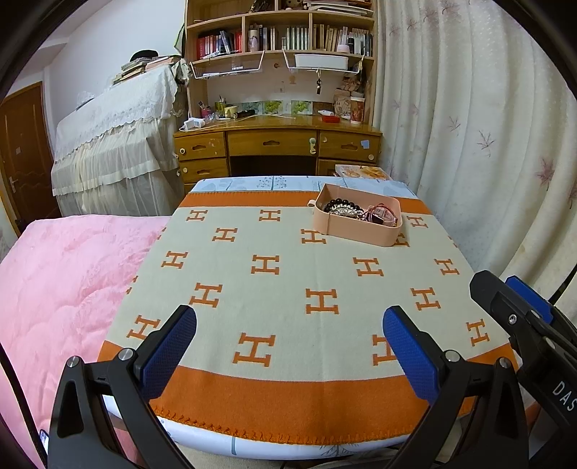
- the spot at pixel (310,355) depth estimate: 24.5 centimeters
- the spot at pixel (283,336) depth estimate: 26.6 centimeters
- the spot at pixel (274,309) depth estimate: 29.9 centimeters
